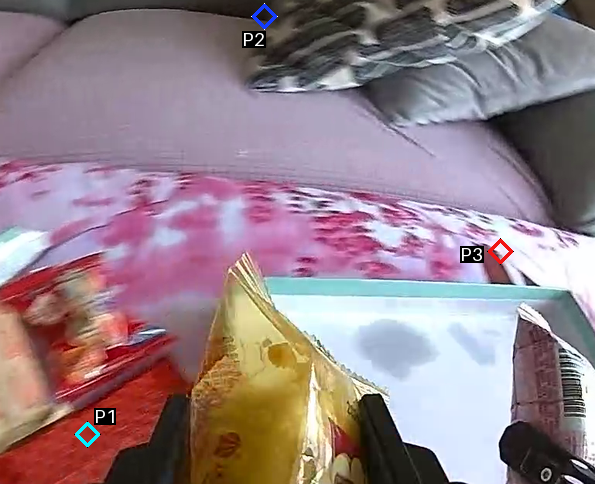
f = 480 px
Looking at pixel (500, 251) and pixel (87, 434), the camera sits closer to pixel (87, 434).
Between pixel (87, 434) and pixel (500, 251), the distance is 14.9 inches.
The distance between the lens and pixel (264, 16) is 33.4 inches.
